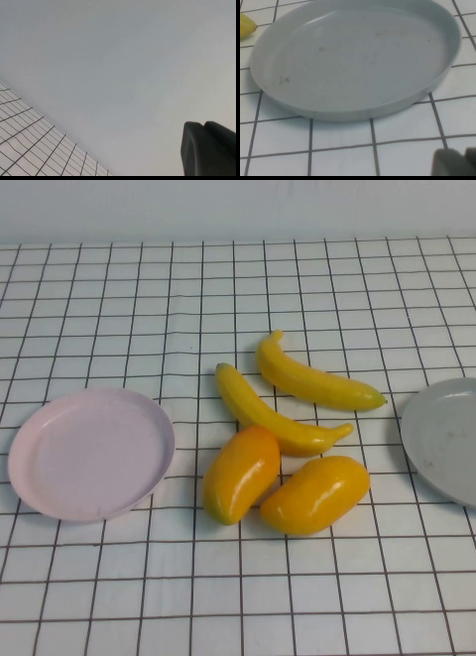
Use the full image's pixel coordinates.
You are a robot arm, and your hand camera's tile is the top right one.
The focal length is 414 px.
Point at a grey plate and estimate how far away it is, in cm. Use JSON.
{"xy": [354, 54], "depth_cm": 39.1}
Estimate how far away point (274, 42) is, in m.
0.423
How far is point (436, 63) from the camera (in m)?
0.355
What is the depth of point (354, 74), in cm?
36.9
